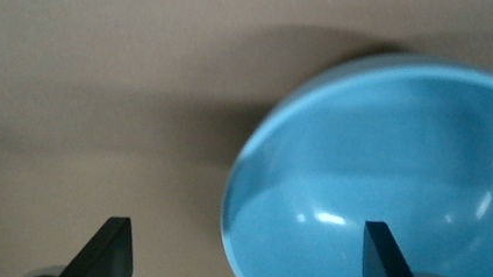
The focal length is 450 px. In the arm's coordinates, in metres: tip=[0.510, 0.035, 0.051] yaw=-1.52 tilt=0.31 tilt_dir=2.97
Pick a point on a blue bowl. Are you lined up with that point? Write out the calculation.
Blue bowl: at (483, 179)
Where the gripper would land: (254, 206)
Error right in the image ≈ 0.101 m
Error up in the image ≈ -0.001 m
Image right, in the arm's axes = (cos(yaw), sin(yaw)) = (cos(-1.52), sin(-1.52)) = (0.051, -0.999)
Image up, in the arm's axes = (-sin(yaw), cos(yaw)) = (0.999, 0.051)
Move = error right × image right + error up × image up = 0.101 × (0.051, -0.999) + (-0.001) × (0.999, 0.051) = (0.004, -0.101) m
Goal = tip + move = (0.510, 0.035) + (0.004, -0.101) = (0.514, -0.066) m
Length of the move = √(0.004² + (-0.101)²) = 0.101 m
Lined up (within 0.02 m)? 0.101 ≥ 0.02, so no
